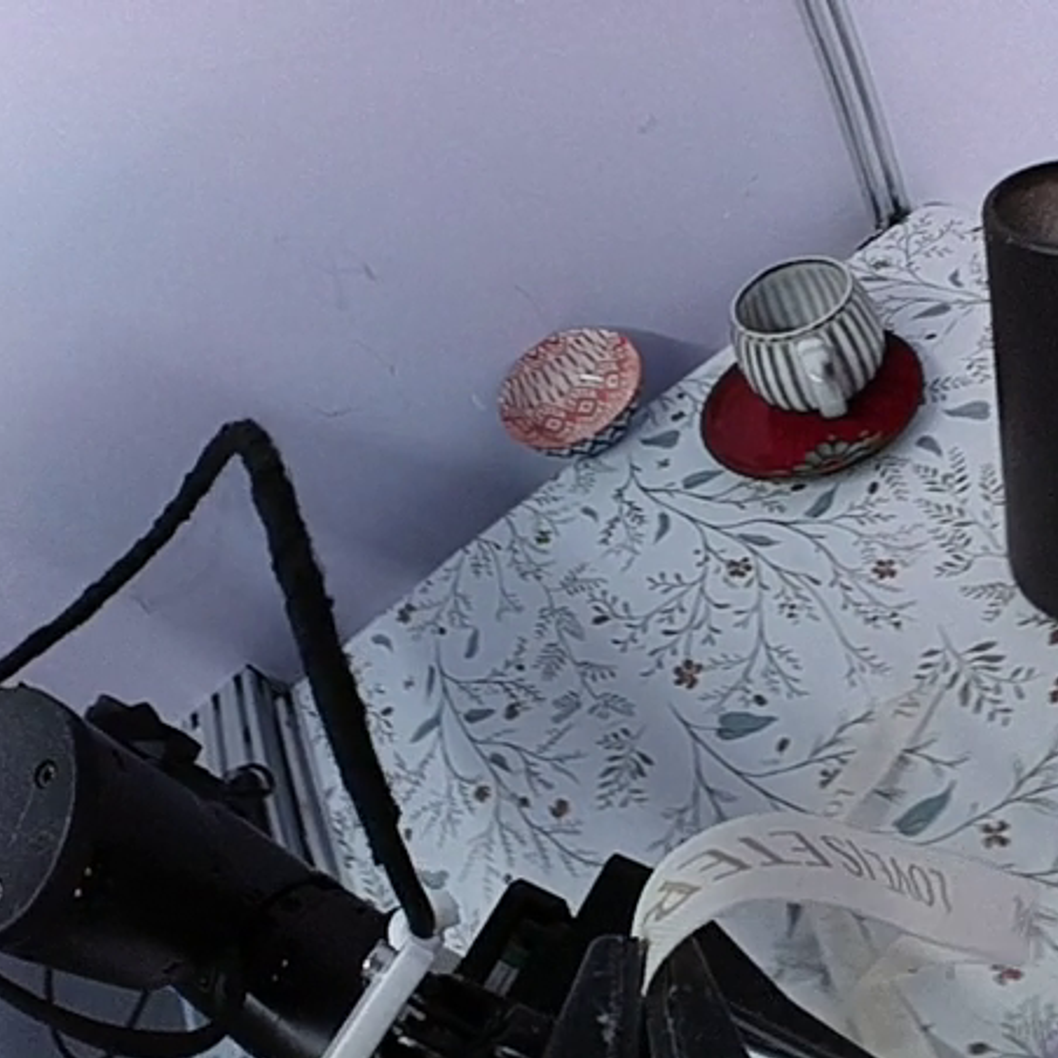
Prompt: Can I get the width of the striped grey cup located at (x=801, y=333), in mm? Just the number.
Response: 97

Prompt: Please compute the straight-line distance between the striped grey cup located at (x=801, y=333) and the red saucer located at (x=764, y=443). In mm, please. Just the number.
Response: 87

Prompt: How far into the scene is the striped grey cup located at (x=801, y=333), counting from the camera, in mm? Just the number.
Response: 464

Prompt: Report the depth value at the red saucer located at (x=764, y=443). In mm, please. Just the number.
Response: 526

